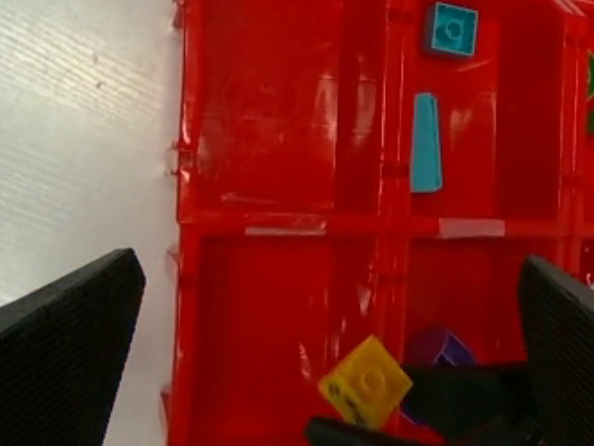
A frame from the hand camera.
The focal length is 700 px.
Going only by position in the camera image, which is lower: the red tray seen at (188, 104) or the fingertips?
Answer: the fingertips
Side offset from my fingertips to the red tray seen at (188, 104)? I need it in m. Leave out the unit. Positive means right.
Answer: -0.082
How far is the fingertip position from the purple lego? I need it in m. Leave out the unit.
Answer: 0.329
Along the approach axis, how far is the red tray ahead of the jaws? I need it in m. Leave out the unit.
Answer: 0.177
